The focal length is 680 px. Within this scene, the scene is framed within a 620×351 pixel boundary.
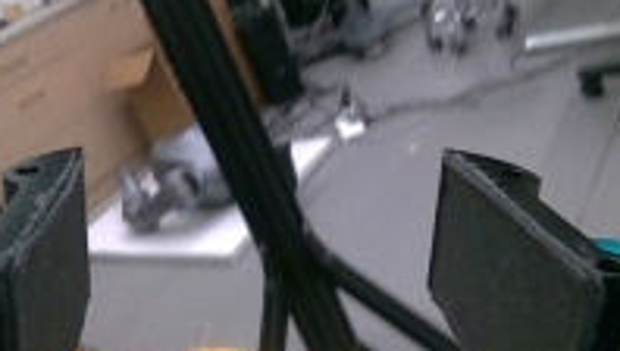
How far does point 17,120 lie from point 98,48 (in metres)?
0.536

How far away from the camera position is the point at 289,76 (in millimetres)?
3121

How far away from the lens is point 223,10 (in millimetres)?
3005

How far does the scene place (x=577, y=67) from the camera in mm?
2398

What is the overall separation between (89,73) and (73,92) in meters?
0.125

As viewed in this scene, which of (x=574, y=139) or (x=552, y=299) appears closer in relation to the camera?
(x=552, y=299)

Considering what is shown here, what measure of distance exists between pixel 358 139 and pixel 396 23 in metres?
1.141

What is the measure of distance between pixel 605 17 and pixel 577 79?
0.472 meters

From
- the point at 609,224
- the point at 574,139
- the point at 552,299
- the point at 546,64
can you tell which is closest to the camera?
the point at 552,299

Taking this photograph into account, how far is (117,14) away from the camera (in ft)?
9.875

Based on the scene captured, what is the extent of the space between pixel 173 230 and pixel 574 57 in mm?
1474

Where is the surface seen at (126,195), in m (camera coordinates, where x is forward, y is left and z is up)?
(2.463, 0.684, -0.076)

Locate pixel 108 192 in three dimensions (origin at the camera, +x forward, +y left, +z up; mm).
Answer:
(2885, 887, -75)

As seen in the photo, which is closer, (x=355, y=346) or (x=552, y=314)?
(x=552, y=314)

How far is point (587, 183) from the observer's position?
71.54 inches

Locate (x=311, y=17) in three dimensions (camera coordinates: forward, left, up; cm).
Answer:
(365.5, 0.6, 84.0)

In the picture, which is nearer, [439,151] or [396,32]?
[439,151]

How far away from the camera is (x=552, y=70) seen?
2435 mm

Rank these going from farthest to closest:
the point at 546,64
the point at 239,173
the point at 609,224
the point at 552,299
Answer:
the point at 546,64
the point at 609,224
the point at 239,173
the point at 552,299

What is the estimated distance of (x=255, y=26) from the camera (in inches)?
119.98

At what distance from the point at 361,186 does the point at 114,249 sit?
88.9cm

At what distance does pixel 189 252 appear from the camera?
2.120 meters

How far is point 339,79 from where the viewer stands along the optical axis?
3.147 m
